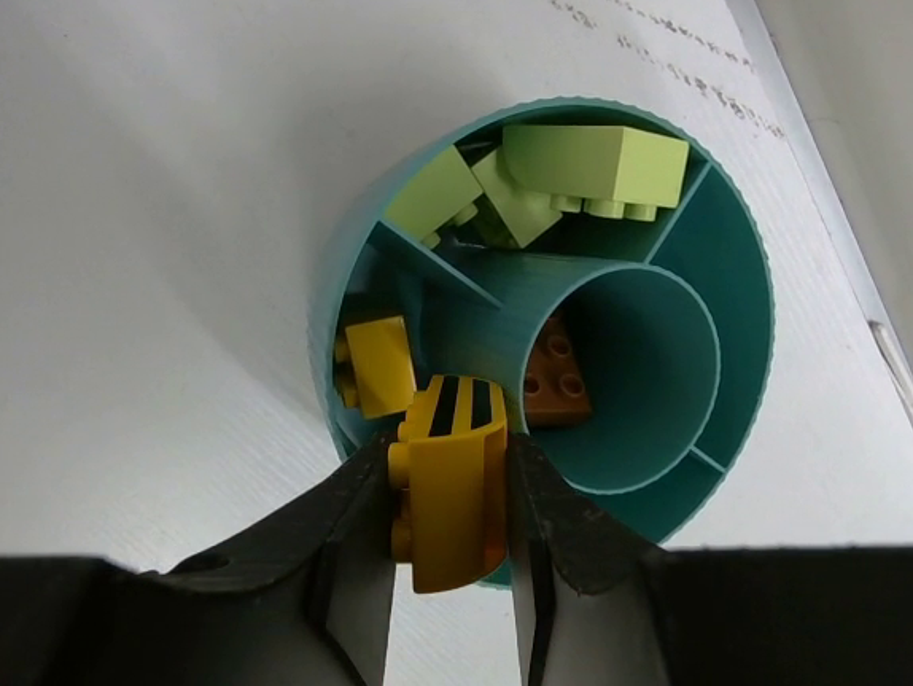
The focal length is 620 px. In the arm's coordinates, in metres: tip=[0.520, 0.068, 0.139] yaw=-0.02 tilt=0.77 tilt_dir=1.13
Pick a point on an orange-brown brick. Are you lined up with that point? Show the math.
Orange-brown brick: at (557, 400)
Where the gripper would land if it went straight down: (451, 444)
Offset right in the picture ≈ 0.050 m
Offset up in the picture ≈ -0.004 m
Picture right, in the arm's axes = (cos(yaw), sin(yaw)) = (cos(-0.02), sin(-0.02)) = (1.000, -0.020)
Picture up, in the arm's axes = (-sin(yaw), cos(yaw)) = (0.020, 1.000)
Move = offset right × picture right + offset up × picture up = 0.050 × (1.000, -0.020) + (-0.004) × (0.020, 1.000) = (0.050, -0.005) m
New position = tip + move = (0.520, 0.068) + (0.050, -0.005) = (0.570, 0.063) m
Length of the move = √(0.050² + (-0.005)²) = 0.050 m
Lined up (within 0.02 m)? 0.050 ≥ 0.02, so no
